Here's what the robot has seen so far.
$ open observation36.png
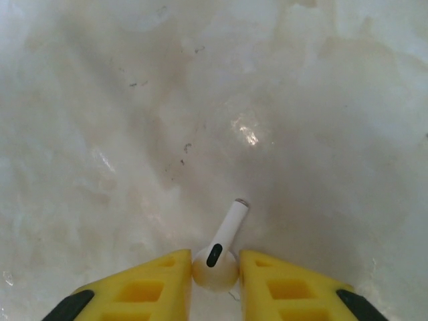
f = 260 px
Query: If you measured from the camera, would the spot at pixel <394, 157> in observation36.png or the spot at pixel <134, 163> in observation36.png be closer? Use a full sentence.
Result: The nearer to the camera, of the spot at pixel <394, 157> in observation36.png and the spot at pixel <134, 163> in observation36.png, is the spot at pixel <394, 157> in observation36.png.
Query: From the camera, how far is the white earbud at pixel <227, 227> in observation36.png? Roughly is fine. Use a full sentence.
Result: In camera coordinates, the white earbud at pixel <227, 227> in observation36.png has a depth of 4 inches.
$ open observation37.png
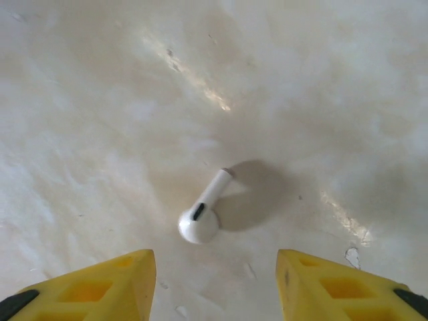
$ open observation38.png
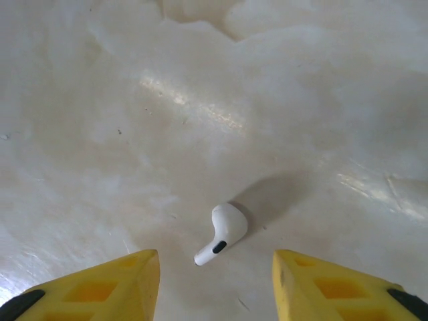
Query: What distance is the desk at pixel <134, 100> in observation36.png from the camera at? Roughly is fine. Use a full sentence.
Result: As far as I can tell, the desk at pixel <134, 100> in observation36.png is 4 inches from the camera.
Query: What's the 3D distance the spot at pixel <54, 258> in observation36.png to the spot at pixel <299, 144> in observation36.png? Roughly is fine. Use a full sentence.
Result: As the crow flies, the spot at pixel <54, 258> in observation36.png to the spot at pixel <299, 144> in observation36.png is 5 inches.
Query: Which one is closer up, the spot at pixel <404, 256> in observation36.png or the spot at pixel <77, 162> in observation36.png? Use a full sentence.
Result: Comparing how far the spot at pixel <404, 256> in observation36.png and the spot at pixel <77, 162> in observation36.png are from the camera, the nearer is the spot at pixel <404, 256> in observation36.png.
